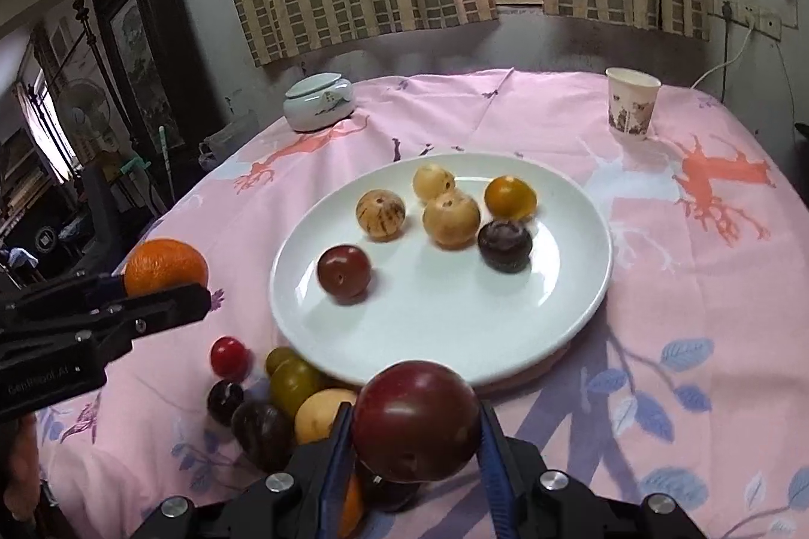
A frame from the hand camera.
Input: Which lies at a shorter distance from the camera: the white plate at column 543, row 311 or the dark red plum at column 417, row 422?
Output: Closer: the dark red plum
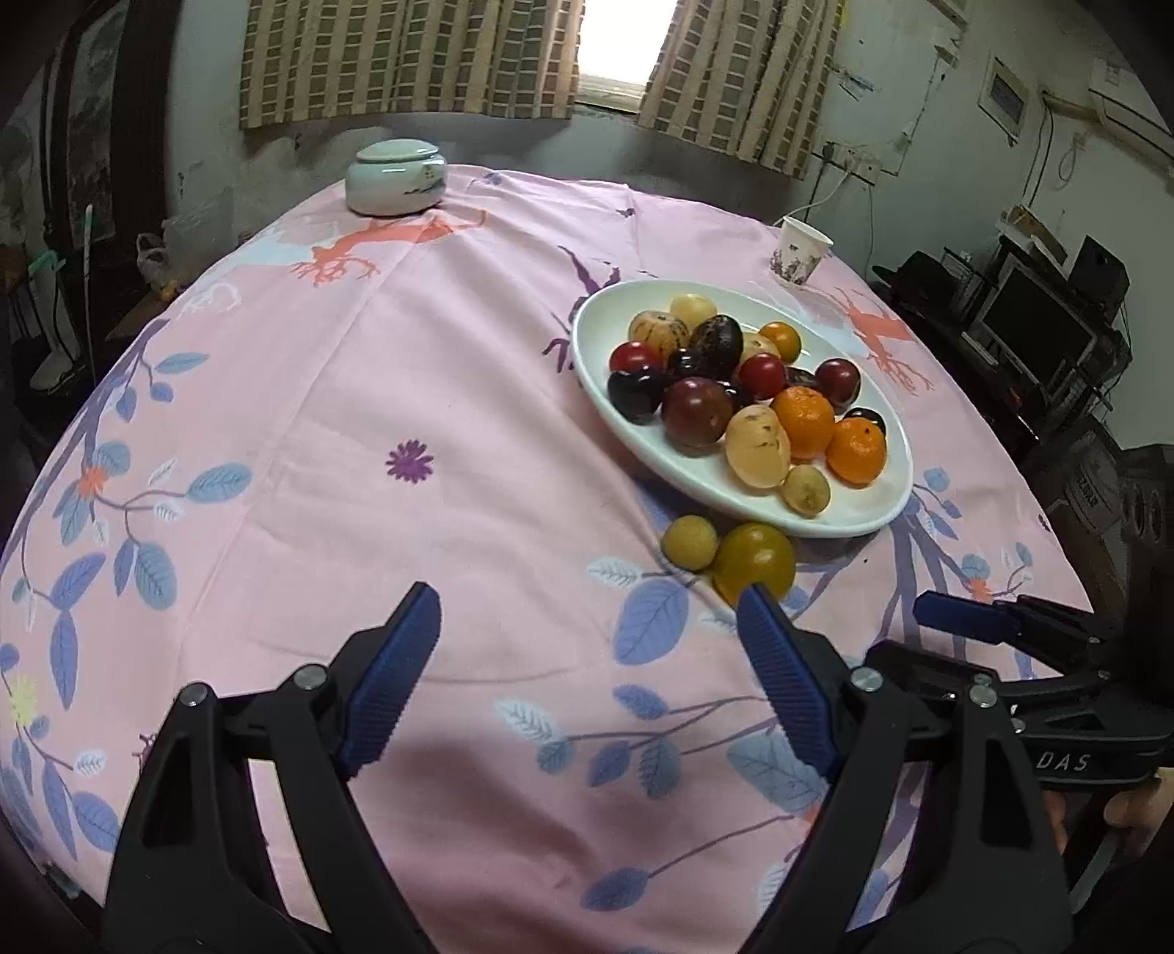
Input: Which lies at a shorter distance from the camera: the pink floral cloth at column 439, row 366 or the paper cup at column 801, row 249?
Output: Closer: the pink floral cloth
